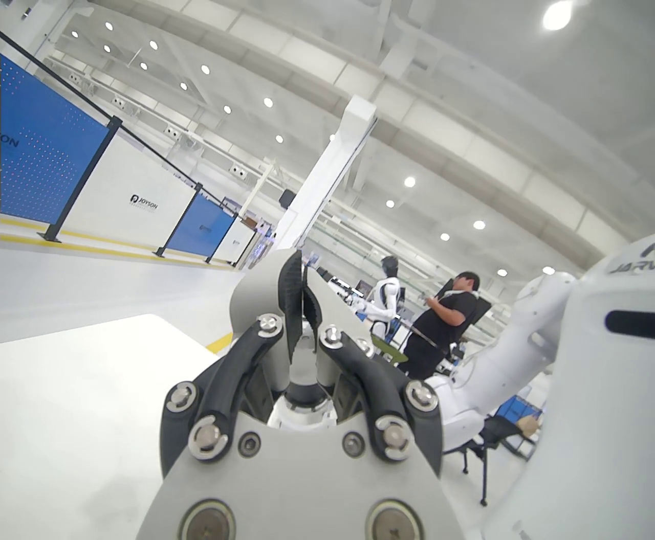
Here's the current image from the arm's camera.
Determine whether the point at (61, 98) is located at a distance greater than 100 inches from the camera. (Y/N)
N
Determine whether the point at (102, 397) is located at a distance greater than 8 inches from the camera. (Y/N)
Y
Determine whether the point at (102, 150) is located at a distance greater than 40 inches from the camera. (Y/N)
Y
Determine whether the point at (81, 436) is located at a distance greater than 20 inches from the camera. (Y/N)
N
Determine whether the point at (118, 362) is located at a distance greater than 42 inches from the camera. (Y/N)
N
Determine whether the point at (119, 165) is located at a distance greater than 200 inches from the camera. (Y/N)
N
